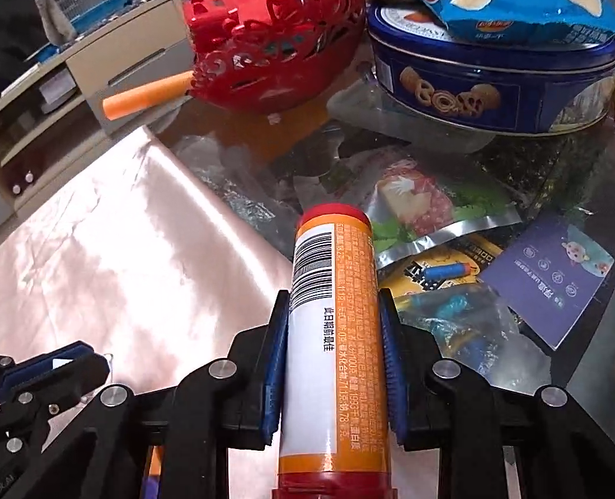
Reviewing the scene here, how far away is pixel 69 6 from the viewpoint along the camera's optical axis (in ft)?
2.995

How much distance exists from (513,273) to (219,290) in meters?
0.258

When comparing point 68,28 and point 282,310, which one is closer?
point 282,310

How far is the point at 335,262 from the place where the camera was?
0.108 metres

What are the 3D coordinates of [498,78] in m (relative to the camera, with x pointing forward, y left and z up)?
(0.206, -0.133, 0.117)

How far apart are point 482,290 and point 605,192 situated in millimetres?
242

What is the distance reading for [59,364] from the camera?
136 millimetres

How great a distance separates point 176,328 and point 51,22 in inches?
56.51

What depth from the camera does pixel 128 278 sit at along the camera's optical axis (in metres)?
0.240

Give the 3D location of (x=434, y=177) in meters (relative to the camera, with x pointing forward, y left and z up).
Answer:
(0.334, -0.124, 0.070)

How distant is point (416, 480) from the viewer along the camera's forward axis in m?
0.116

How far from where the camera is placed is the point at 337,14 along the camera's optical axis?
245 mm

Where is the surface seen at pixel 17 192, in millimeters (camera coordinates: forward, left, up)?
(1107, 1180, 192)

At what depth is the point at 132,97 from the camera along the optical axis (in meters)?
0.277

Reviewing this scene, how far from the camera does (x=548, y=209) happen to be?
0.332 m

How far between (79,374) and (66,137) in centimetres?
152.1

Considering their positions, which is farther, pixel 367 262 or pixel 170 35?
pixel 170 35

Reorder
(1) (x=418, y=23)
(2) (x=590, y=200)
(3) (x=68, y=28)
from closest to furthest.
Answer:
(1) (x=418, y=23) < (2) (x=590, y=200) < (3) (x=68, y=28)

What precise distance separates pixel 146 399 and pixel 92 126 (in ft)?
5.080

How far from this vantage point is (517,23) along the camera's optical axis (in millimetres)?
157

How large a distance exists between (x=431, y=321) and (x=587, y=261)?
20.1 cm

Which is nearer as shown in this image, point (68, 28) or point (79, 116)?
point (68, 28)

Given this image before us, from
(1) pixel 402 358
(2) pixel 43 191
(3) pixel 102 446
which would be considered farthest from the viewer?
(2) pixel 43 191
